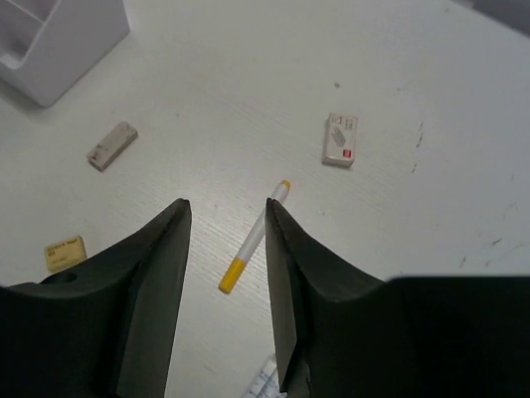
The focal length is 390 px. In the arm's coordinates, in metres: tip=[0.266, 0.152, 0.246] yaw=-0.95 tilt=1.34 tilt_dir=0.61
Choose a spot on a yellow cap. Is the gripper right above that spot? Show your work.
Yellow cap: pixel (231, 276)
Where the gripper would land: (224, 294)
Offset right in the picture ≈ 0.006 m
Offset up in the picture ≈ 0.015 m
Picture right, in the arm's axes = (cos(yaw), sin(yaw)) = (cos(-0.95), sin(-0.95)) = (0.582, -0.813)
Picture up, in the arm's axes = (-sin(yaw), cos(yaw)) = (0.813, 0.582)
Move = offset right × picture right + offset up × picture up = 0.006 × (0.582, -0.813) + 0.015 × (0.813, 0.582) = (0.016, 0.004) m
Goal = tip + move = (0.266, 0.152) + (0.016, 0.004) = (0.282, 0.156) m
Distance to move = √(0.016² + 0.004²) = 0.016 m
Lined up (within 0.02 m)? 0.016 < 0.02, so yes
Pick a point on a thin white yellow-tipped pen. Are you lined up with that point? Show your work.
Thin white yellow-tipped pen: pixel (258, 231)
Where the gripper would land: (224, 294)
Offset right in the picture ≈ 0.031 m
Offset up in the picture ≈ 0.059 m
Picture right, in the arm's axes = (cos(yaw), sin(yaw)) = (cos(-0.95), sin(-0.95)) = (0.582, -0.813)
Picture up, in the arm's axes = (-sin(yaw), cos(yaw)) = (0.813, 0.582)
Move = offset right × picture right + offset up × picture up = 0.031 × (0.582, -0.813) + 0.059 × (0.813, 0.582) = (0.066, 0.009) m
Goal = tip + move = (0.266, 0.152) + (0.066, 0.009) = (0.332, 0.161) m
Distance to move = √(0.066² + 0.009²) = 0.067 m
Lined up (within 0.02 m)? 0.067 ≥ 0.02, so no
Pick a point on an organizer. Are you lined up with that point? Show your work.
Organizer: pixel (37, 19)
Where the gripper would land: (224, 294)
Offset right in the picture ≈ -0.180 m
Offset up in the picture ≈ 0.223 m
Picture right, in the arm's axes = (cos(yaw), sin(yaw)) = (cos(-0.95), sin(-0.95)) = (0.582, -0.813)
Picture up, in the arm's axes = (-sin(yaw), cos(yaw)) = (0.813, 0.582)
Move = offset right × picture right + offset up × picture up = -0.180 × (0.582, -0.813) + 0.223 × (0.813, 0.582) = (0.077, 0.276) m
Goal = tip + move = (0.266, 0.152) + (0.077, 0.276) = (0.343, 0.428) m
Distance to move = √(0.077² + 0.276²) = 0.287 m
Lined up (within 0.02 m)? 0.287 ≥ 0.02, so no
